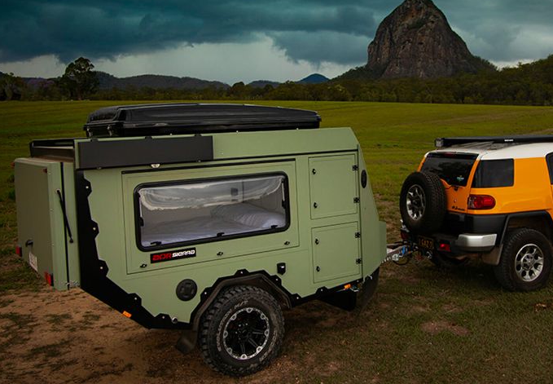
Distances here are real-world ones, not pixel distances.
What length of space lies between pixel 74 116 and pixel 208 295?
1939 inches

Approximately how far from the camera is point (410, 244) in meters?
8.99

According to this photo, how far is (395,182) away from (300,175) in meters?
13.8

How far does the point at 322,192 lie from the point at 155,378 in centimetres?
281

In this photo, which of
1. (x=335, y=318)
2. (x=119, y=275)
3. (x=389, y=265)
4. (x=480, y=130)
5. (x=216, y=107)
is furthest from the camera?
(x=480, y=130)

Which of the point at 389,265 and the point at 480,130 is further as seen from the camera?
the point at 480,130

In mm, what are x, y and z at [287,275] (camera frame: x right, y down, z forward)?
(131, 963, 6647)

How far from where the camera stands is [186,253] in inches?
237

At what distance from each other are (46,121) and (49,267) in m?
46.1

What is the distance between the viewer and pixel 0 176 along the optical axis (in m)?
21.7

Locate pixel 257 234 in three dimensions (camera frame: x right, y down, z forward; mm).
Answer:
(-209, 472, 6451)

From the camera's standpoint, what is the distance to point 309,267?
6810mm

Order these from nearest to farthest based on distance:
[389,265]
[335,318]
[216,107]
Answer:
[216,107] → [335,318] → [389,265]

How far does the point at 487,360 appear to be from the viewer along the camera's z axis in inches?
251

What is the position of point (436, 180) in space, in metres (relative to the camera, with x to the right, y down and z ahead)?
(2.31, -0.17, 8.38)

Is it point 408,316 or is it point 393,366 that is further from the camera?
point 408,316

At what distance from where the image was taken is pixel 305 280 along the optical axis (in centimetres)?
680

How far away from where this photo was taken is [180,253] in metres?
5.98

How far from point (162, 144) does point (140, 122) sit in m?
0.46

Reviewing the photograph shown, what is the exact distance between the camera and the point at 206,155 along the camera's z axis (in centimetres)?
601

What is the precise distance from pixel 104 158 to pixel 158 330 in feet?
10.0

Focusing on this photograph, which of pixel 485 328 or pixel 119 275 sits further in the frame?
pixel 485 328

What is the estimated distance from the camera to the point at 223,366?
20.0ft
